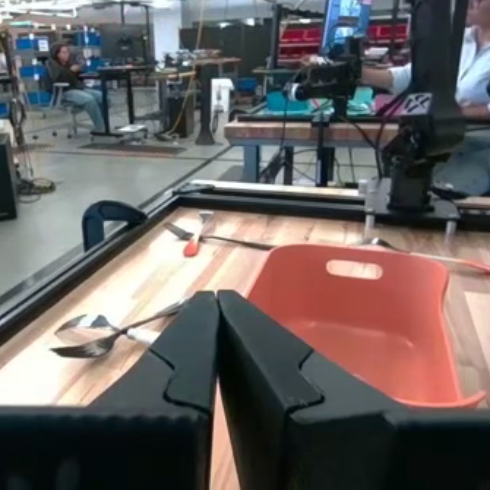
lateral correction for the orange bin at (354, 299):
Right.
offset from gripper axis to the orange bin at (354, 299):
150mm right; 149mm down.
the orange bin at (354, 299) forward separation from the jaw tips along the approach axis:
286mm.
